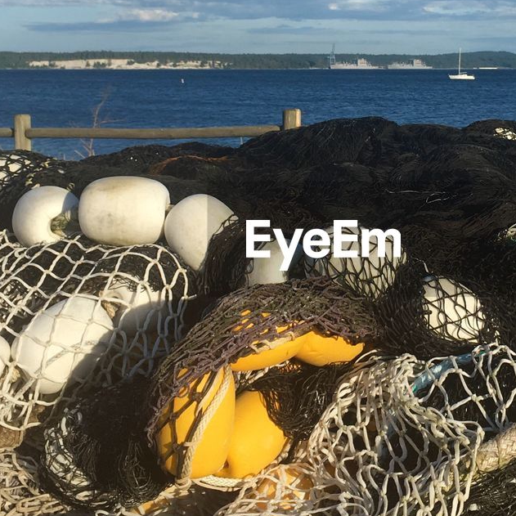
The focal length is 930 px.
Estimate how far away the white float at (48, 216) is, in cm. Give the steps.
Endpoints: (11, 215), (76, 215)
Physical size ≈ 21.5 cm
Size in the image = 76 - 11 = 65 px
Distance from the camera = focal length · physical size / size in the image = 930 · 21.5 / 65 = 307.6 cm
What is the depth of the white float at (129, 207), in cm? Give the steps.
Endpoints: (77, 208), (169, 208)
Physical size ≈ 29.3 cm
Size in the image = 169 - 77 = 92 px
Distance from the camera = focal length · physical size / size in the image = 930 · 29.3 / 92 = 296.2 cm
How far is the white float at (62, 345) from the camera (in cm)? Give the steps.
Endpoints: (21, 373), (107, 312)
Physical size ≈ 29.1 cm
Size in the image = √((107 - 21)² + (373 - 312)²) = 105 px
Distance from the camera = focal length · physical size / size in the image = 930 · 29.1 / 105 = 257.7 cm
